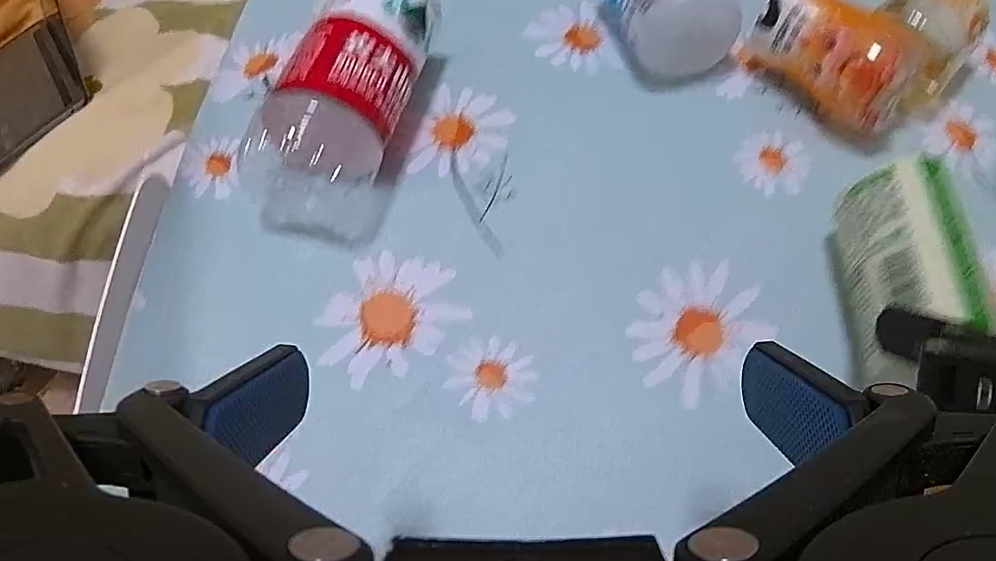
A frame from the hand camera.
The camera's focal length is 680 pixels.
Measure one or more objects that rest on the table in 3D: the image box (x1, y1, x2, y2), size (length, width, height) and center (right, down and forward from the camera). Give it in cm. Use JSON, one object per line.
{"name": "clear bottle red label", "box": [275, 13, 415, 143], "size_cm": [5.2, 4.3, 6.0], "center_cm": [-6.7, -8.5, 31.2]}

